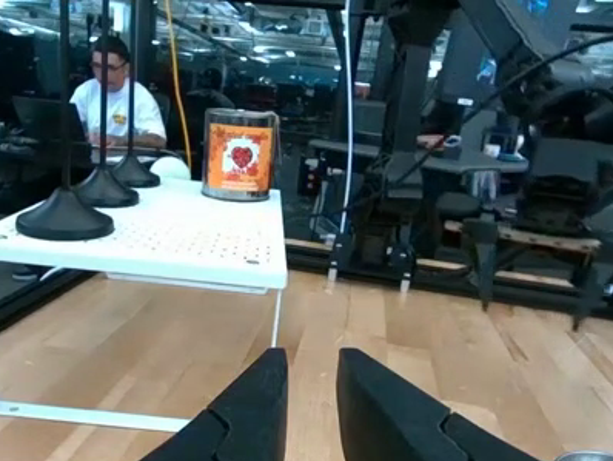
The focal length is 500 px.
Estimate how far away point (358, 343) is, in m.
0.55
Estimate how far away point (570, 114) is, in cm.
44.1
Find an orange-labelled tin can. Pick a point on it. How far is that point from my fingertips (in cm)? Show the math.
Where the fingertips would meet: at (309, 369), depth ≈ 11.0 cm
Orange-labelled tin can: at (244, 131), depth ≈ 51.6 cm
Ahead = object depth − fingertip depth = 51.6 − 11.0 = 40.6 cm
Right of the fingertips ≈ -3.0 cm
Down from the fingertips ≈ -17.5 cm
Distance = √(ahead² + right² + down²) = √(40.6² + (-3.0)² + (-17.5)²) = 44.3 cm
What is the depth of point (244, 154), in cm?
52.4
